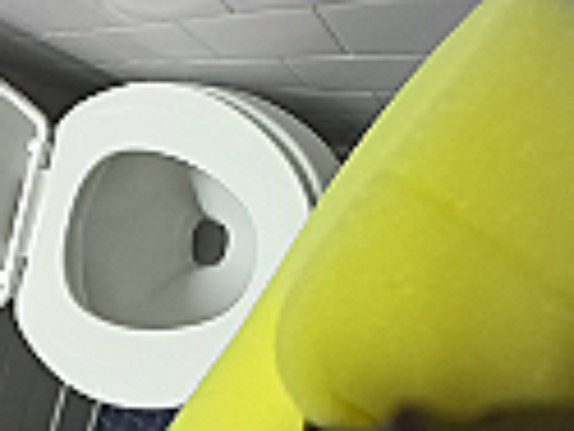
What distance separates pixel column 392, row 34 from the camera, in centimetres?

31 cm

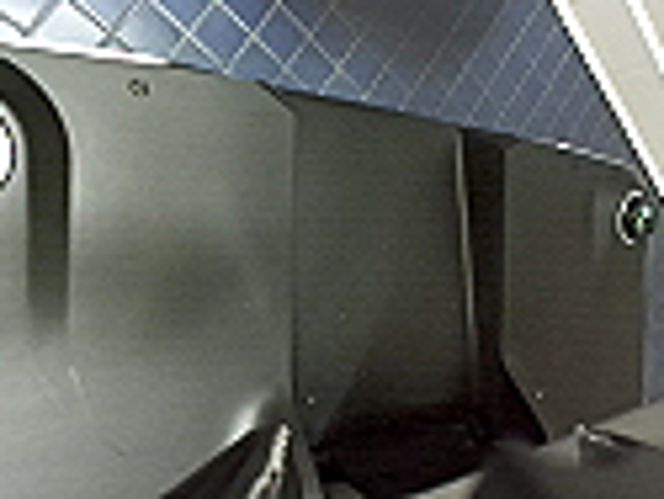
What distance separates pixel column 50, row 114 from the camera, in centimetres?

24 cm

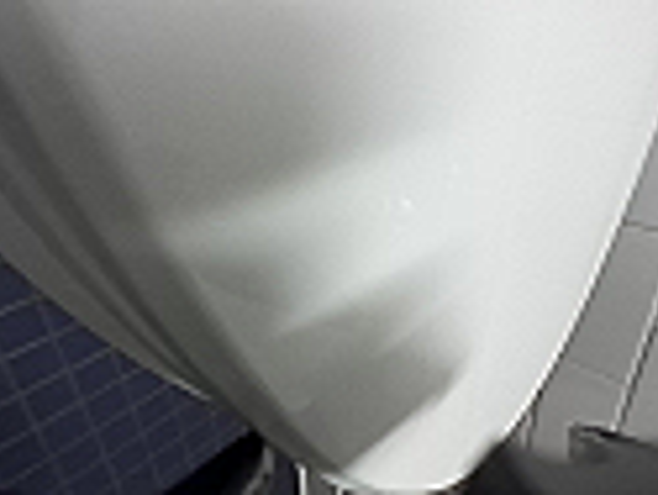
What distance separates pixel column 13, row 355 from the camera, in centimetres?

51 cm

